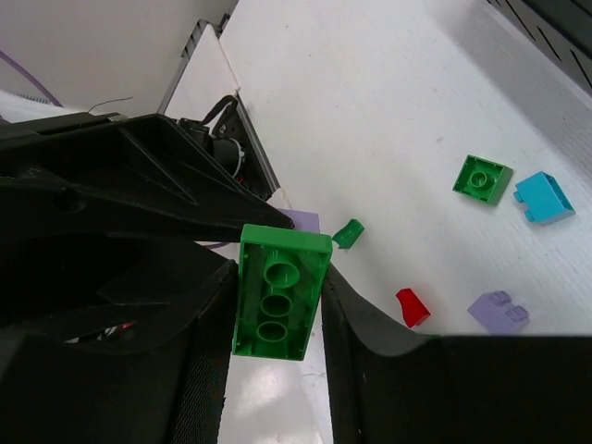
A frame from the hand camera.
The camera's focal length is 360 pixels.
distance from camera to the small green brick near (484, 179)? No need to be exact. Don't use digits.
Thirty centimetres.
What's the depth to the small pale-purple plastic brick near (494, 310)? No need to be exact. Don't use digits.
Twenty-seven centimetres.
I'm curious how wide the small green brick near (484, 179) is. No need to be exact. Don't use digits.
Four centimetres.
